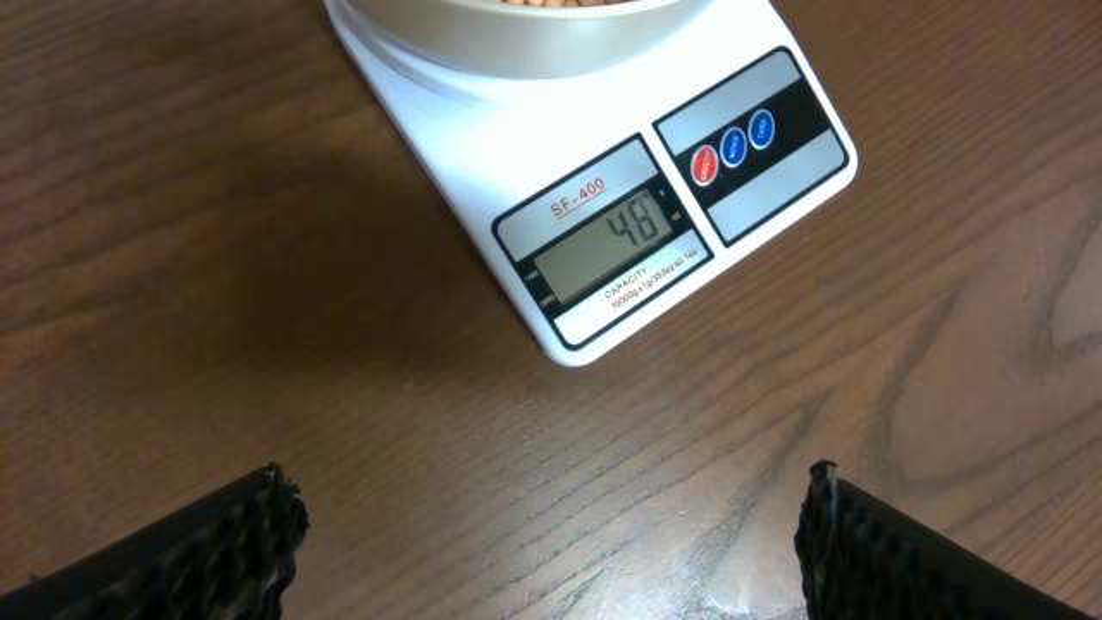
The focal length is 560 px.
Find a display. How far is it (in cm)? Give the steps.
Pixel: (606, 243)
Edge pixels: (548, 282), (659, 209)
Span in the image = √((659 - 548)² + (282 - 209)²) = 133 px
Actual span ≈ 5.1 cm
Depth = focal length × actual span / span in the image = 560 × 5.1 / 133 = 21.5 cm
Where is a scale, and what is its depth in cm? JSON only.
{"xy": [625, 173], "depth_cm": 20.8}
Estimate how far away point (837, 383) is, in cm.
23.2
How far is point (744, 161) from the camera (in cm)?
21.9
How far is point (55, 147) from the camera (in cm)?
19.8
